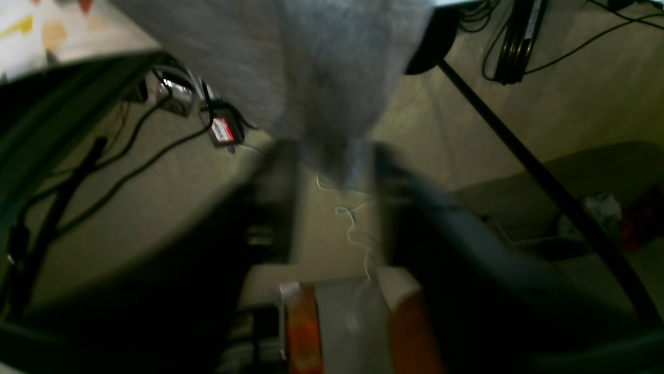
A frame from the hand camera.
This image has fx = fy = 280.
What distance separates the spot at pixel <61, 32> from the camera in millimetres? about 108 mm
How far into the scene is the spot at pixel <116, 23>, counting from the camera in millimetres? about 109 mm
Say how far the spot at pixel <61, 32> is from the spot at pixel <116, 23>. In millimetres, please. about 22 mm
